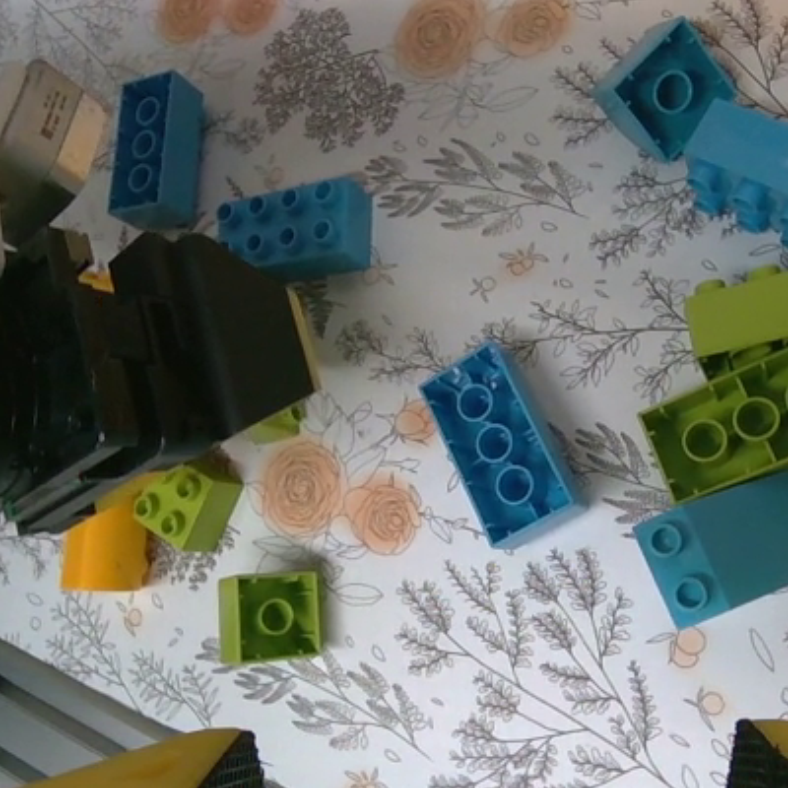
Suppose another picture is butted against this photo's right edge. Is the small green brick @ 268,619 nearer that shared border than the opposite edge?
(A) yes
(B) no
(B)
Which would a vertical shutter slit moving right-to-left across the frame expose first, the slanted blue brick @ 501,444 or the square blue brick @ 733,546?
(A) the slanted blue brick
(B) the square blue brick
(B)
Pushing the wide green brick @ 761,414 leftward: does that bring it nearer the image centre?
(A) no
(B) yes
(B)
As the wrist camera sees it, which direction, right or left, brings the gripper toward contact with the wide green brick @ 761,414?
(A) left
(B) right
(B)
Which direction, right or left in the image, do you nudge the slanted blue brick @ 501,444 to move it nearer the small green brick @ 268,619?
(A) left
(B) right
(A)
